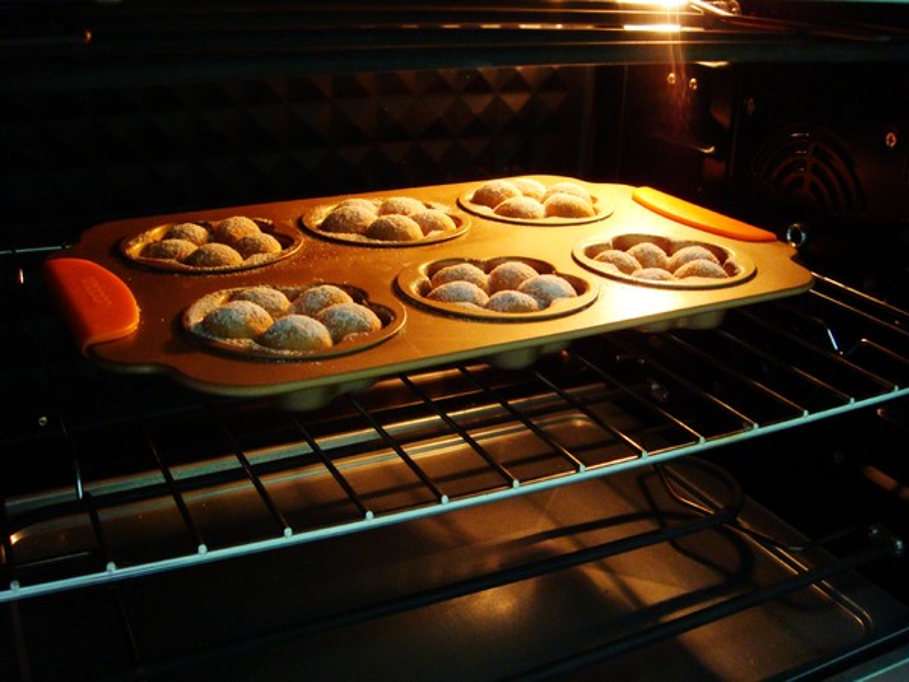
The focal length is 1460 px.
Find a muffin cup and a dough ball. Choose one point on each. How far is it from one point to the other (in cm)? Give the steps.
Muffin cup: at (268, 353), depth: about 55.7 cm
Dough ball: at (297, 334), depth: about 56.7 cm
Gap in the image plane: about 1.2 cm
Depth gap = 56.7 - 55.7 = 1.0 cm
Straight-line distance = sqrt(gap in the image plane^2 + depth gap^2) = sqrt(1.2^2 + 1.0^2) = 1.6 cm
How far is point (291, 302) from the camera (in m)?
0.618
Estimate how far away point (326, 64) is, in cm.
46.7
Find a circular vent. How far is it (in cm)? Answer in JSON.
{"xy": [811, 173], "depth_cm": 66.9}
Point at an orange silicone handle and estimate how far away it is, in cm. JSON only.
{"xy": [699, 215], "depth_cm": 70.5}
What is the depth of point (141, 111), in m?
0.704
